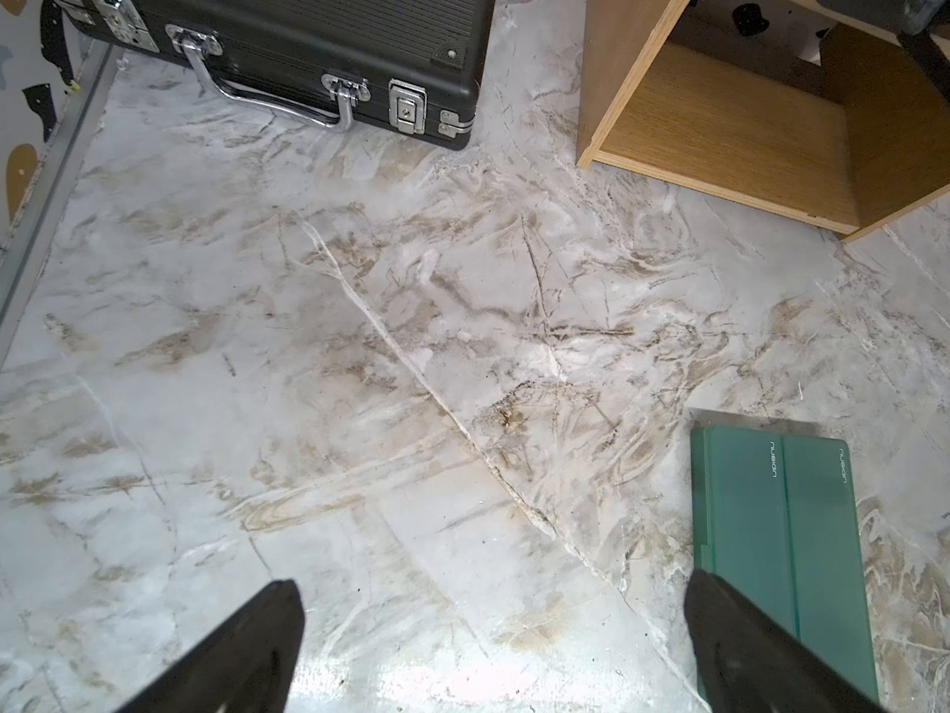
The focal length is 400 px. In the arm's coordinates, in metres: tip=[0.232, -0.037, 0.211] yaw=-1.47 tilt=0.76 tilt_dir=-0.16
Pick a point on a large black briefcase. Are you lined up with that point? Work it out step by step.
Large black briefcase: pixel (384, 63)
Going straight down, the gripper lands at: (428, 522)
Error right in the image: about -0.047 m
Error up in the image: about 0.291 m
Image right, in the arm's axes = (cos(yaw), sin(yaw)) = (cos(-1.47), sin(-1.47)) = (0.101, -0.995)
Image up, in the arm's axes = (-sin(yaw), cos(yaw)) = (0.995, 0.101)
Move = error right * image right + error up * image up = -0.047 * (0.101, -0.995) + 0.291 * (0.995, 0.101) = (0.285, 0.076) m
Target = tip + move = (0.232, -0.037) + (0.285, 0.076) = (0.517, 0.039) m
Length of the move = sqrt(0.285^2 + 0.076^2) = 0.295 m
Lined up (within 0.02 m)? 0.295 >= 0.02, so no
